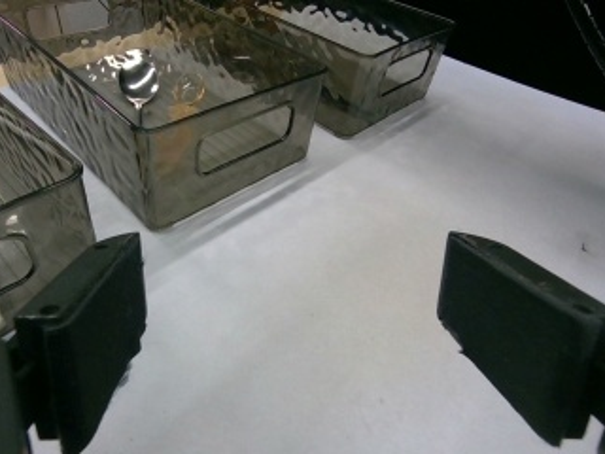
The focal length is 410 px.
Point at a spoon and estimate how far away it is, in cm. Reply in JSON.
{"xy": [138, 84], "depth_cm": 37.1}
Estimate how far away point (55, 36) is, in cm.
39.5
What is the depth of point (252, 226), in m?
0.279
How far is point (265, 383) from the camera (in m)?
0.201
